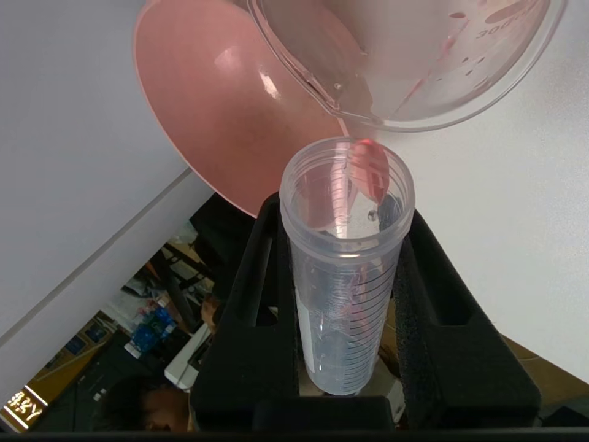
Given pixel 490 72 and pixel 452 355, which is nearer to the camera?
pixel 452 355

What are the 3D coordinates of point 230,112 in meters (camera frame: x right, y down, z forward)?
(-0.044, -0.077, 0.279)

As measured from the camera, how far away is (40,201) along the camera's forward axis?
0.978ft

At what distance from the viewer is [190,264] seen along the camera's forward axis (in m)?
1.633

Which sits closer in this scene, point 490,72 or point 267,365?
point 267,365

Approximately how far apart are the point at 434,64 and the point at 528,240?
134 mm

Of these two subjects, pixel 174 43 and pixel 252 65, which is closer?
pixel 174 43

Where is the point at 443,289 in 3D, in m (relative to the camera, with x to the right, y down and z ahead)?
(0.033, 0.015, 0.087)

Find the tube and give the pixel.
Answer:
[341,294]

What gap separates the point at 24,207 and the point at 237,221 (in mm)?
713

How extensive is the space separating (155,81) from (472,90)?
0.598 ft

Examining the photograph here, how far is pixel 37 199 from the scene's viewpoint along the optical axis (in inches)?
11.68

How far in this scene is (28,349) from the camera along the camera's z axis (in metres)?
0.366

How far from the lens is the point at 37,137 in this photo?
10.67 inches

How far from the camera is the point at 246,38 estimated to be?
0.773 feet

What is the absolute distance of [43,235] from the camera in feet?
1.040

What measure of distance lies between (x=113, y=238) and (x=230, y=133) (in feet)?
0.616

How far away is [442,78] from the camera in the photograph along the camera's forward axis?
0.213 m
